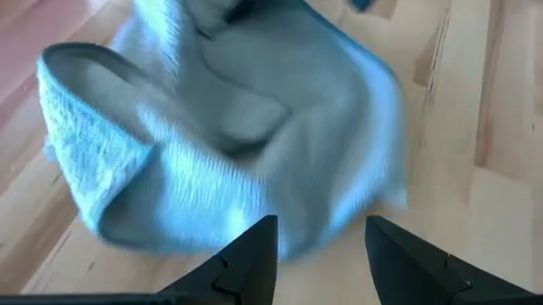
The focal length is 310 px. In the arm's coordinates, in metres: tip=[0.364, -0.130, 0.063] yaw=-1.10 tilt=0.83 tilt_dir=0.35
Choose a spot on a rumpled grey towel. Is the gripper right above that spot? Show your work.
Rumpled grey towel: at (230, 126)
Where the gripper would land: (299, 271)
Offset right in the picture ≈ -0.047 m
Offset up in the picture ≈ 0.087 m
Picture right, in the arm's axes = (cos(yaw), sin(yaw)) = (cos(-1.10), sin(-1.10)) = (0.454, -0.891)
Picture up, in the arm's axes = (-sin(yaw), cos(yaw)) = (0.891, 0.454)
Move = offset right × picture right + offset up × picture up = -0.047 × (0.454, -0.891) + 0.087 × (0.891, 0.454) = (0.056, 0.081) m
New position = tip + move = (0.364, -0.130) + (0.056, 0.081) = (0.420, -0.049) m
Distance to move = √(0.056² + 0.081²) = 0.098 m
Lined up (within 0.02 m)? 0.098 ≥ 0.02, so no
